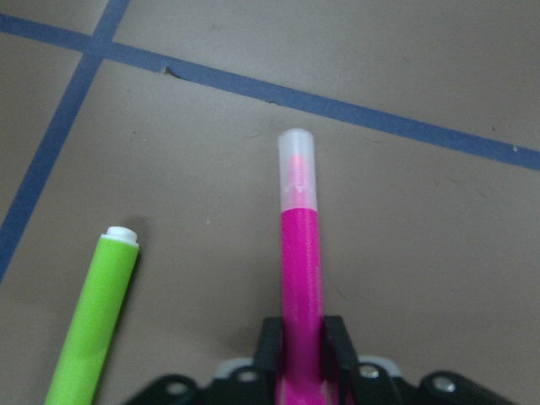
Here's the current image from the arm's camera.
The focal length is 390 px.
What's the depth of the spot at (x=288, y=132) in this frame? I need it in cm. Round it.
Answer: about 18 centimeters
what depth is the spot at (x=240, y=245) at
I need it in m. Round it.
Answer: about 0.17 meters
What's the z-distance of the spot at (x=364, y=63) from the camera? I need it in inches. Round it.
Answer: about 8 inches
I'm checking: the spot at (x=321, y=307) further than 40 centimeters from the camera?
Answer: no
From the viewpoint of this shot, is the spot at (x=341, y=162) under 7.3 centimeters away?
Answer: no
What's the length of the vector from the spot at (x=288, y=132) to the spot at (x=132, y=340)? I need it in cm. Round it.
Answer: about 11 centimeters
